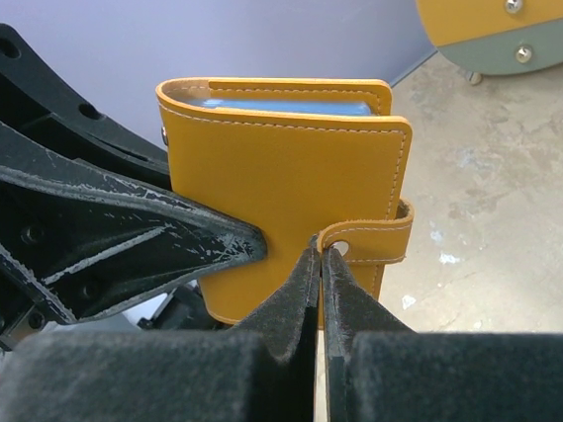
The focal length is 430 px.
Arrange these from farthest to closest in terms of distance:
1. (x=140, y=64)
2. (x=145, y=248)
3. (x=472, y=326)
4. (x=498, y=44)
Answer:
(x=140, y=64) → (x=498, y=44) → (x=472, y=326) → (x=145, y=248)

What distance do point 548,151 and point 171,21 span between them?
526mm

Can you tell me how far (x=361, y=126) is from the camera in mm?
124

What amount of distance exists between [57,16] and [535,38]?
59.9cm

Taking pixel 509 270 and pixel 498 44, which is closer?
pixel 509 270

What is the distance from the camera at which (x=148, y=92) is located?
660 mm

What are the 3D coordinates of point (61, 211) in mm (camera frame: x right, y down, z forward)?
(-75, 0, 156)

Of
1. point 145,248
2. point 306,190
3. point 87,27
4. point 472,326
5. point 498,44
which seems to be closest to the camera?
point 306,190

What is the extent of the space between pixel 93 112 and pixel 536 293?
43.3cm

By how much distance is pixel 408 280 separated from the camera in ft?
1.667

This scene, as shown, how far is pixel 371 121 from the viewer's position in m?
0.122

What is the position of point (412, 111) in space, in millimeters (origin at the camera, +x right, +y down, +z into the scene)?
(206, -157, 659)

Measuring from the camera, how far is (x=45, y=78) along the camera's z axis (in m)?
0.164

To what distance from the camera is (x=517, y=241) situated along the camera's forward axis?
0.456m

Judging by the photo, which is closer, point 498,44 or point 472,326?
point 472,326

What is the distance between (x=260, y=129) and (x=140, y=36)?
1.835 feet

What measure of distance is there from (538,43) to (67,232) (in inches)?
22.45

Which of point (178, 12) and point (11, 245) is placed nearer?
point (11, 245)

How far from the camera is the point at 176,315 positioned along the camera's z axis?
1.620ft

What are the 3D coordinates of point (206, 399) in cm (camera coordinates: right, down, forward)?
(-0.5, 1.4, 3.2)

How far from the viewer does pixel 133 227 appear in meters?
0.157

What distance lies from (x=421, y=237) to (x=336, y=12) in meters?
0.386

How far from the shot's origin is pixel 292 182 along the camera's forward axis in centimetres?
14.0
